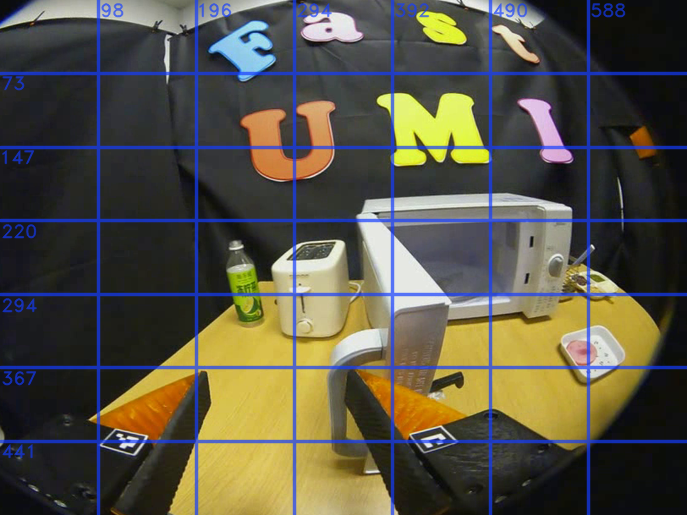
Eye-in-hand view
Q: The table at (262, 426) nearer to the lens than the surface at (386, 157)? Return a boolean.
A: true
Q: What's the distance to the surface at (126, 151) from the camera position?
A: About 21.5 inches.
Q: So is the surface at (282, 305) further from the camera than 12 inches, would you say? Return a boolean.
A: true
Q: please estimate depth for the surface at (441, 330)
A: 5.3 inches or so.
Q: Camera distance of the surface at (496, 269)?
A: Approximately 20.4 inches.
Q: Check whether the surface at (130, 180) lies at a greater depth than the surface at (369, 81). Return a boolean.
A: false
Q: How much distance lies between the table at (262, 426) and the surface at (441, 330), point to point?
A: Estimated: 11.1 inches.
